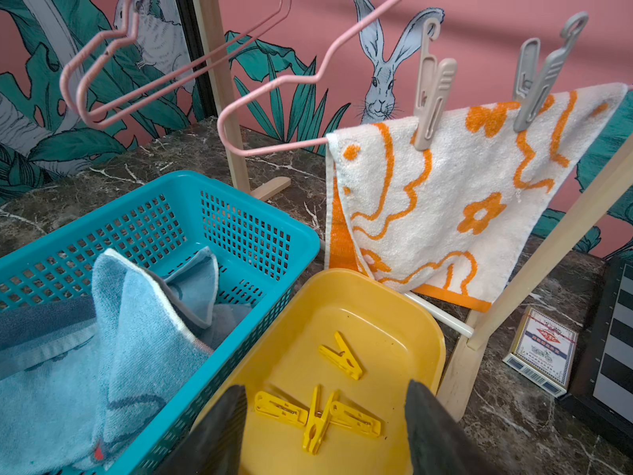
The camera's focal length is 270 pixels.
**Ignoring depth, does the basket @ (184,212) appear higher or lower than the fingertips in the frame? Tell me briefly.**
In the frame, the basket @ (184,212) appears higher than the fingertips.

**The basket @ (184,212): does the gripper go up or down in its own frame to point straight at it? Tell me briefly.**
It's down.

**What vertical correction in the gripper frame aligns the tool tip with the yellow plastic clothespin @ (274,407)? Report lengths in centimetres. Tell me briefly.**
The gripper should go 16.6 cm down.

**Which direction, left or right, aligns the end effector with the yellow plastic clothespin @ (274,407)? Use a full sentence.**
Aligning the TCP with the yellow plastic clothespin @ (274,407) requires a shift to the left.

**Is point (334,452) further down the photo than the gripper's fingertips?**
Yes.

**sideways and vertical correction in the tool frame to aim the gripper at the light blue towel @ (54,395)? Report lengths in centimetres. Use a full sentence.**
The gripper should go 26.1 cm to the left and 14.8 cm down.

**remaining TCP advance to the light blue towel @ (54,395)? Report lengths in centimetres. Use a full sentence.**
Counting only the direction the gripper points, the light blue towel @ (54,395) is ahead of the jaw tips by 10.4 cm.

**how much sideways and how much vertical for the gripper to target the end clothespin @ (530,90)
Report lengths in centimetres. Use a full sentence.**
Lining the jaws up with the end clothespin @ (530,90) requires a translation of 15.7 cm to the right and 9.6 cm up.

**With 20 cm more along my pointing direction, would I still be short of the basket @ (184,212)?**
yes

